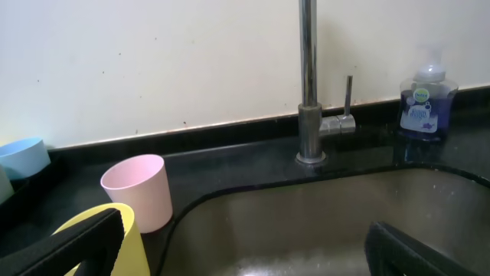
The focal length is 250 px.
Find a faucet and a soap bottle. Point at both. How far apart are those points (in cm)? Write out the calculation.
Faucet: pixel (317, 126), depth ≈ 40.3 cm
Soap bottle: pixel (429, 90), depth ≈ 41.2 cm
Gap in the image plane ≈ 20.0 cm
Depth gap = 41.2 − 40.3 = 0.9 cm
Total distance = √(gap in the image plane² + depth gap²) = √(20.0² + 0.9²) = 20.0 cm
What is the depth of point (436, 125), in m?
0.43
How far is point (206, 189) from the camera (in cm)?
39.7
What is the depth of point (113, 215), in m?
0.09
